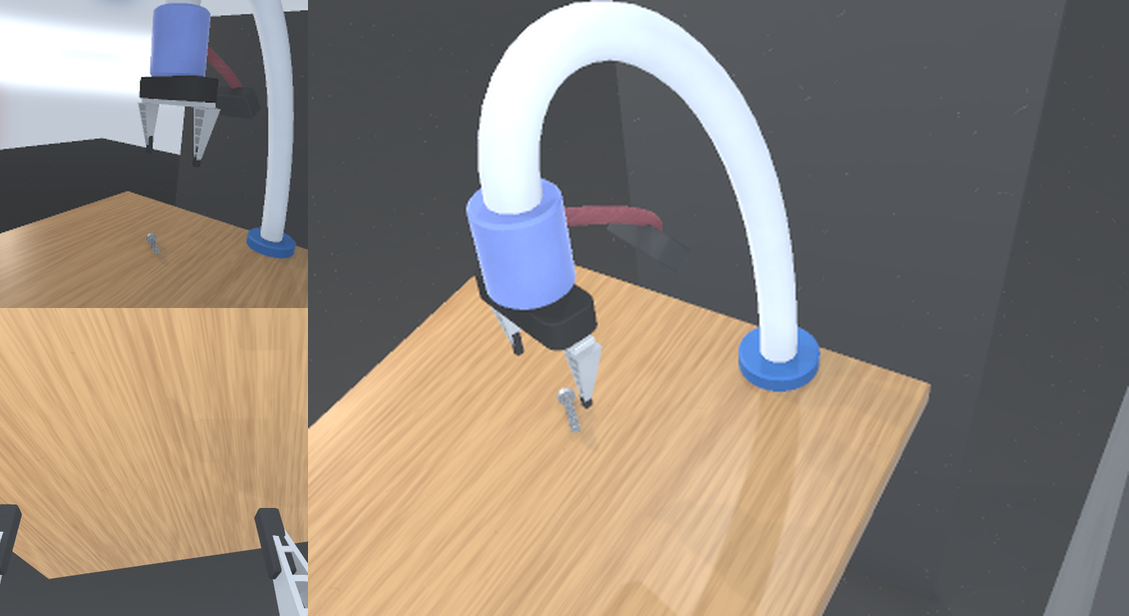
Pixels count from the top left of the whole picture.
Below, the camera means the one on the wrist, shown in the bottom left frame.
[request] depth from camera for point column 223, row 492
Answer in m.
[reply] Roughly 0.471 m.
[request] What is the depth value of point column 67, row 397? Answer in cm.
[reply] Close to 33.4 cm.
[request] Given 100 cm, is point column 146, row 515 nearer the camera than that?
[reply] yes
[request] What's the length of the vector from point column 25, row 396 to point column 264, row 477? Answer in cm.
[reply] Somewhere around 30.3 cm.
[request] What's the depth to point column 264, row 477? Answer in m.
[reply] 0.451 m, roughly.
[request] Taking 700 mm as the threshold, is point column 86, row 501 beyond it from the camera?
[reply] no
